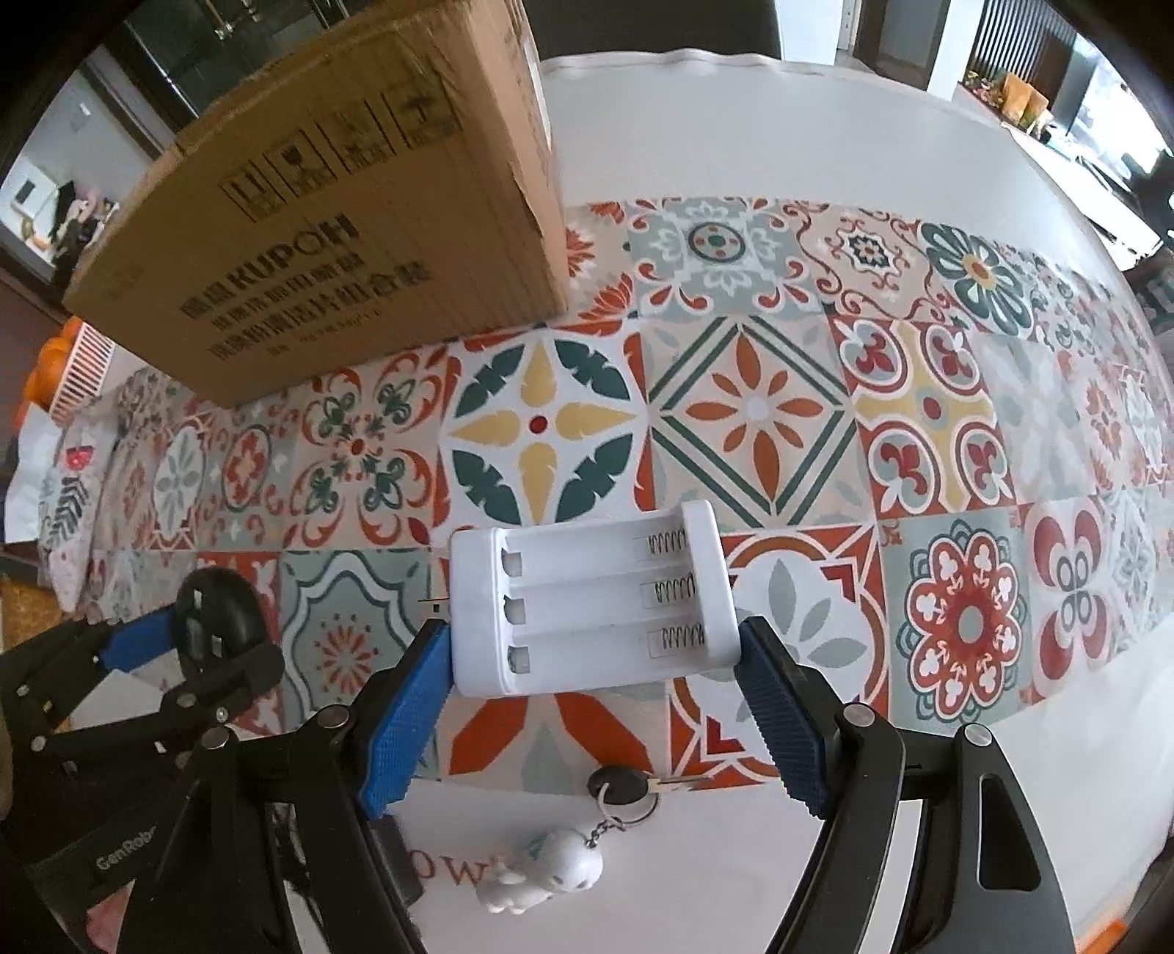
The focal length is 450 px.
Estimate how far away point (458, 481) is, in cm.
18.3
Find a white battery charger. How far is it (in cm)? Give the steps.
Pixel: (588, 606)
Endpoints: (450, 621), (730, 584)
Span in pixels = sqrt((730 - 450)^2 + (621 - 584)^2) = 282 px
Actual span ≈ 7.2 cm
Distance = focal length * actual span / span in pixels = 450 * 7.2 / 282 = 11.5 cm
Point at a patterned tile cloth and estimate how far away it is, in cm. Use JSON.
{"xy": [734, 412], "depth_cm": 17.5}
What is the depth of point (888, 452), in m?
0.161
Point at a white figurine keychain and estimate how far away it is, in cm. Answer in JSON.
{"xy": [551, 867], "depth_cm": 11.7}
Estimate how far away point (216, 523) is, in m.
0.201
